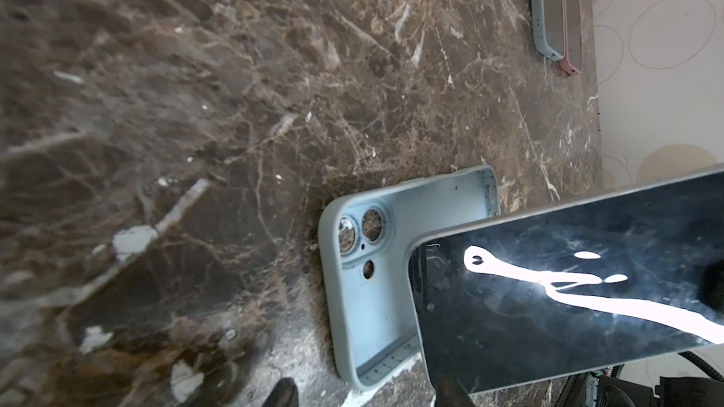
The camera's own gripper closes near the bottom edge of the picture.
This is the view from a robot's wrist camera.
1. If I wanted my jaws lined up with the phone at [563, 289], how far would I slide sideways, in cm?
8.1 centimeters right
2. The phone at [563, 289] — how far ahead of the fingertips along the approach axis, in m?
roughly 0.041 meters
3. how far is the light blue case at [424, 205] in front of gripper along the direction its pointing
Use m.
roughly 0.094 meters
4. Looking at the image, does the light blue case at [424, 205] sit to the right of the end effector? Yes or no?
yes
